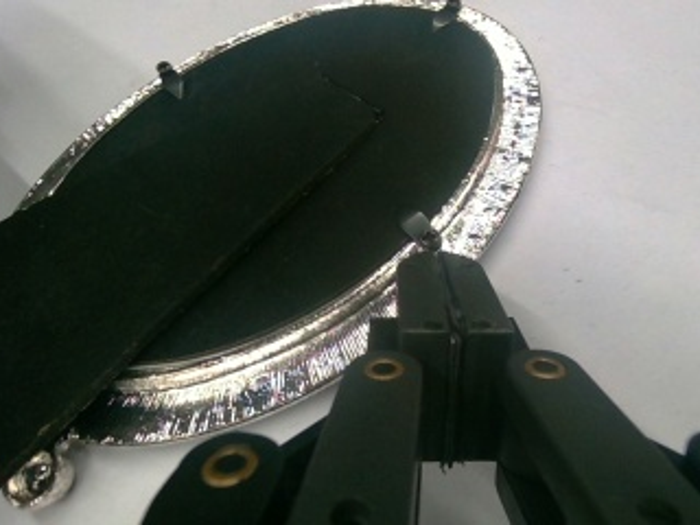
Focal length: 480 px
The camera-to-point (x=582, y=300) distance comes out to 10.9 centimeters.
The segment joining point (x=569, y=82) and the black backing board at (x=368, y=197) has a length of 8.6 centimeters.
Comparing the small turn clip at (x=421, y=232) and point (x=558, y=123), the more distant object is point (x=558, y=123).
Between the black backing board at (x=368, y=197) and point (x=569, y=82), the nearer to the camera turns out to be the black backing board at (x=368, y=197).
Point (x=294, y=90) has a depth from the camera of 14.7 centimeters.
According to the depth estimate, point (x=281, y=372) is 9.1 centimeters from the camera.
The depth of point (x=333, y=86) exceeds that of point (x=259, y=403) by 5.5 centimeters.
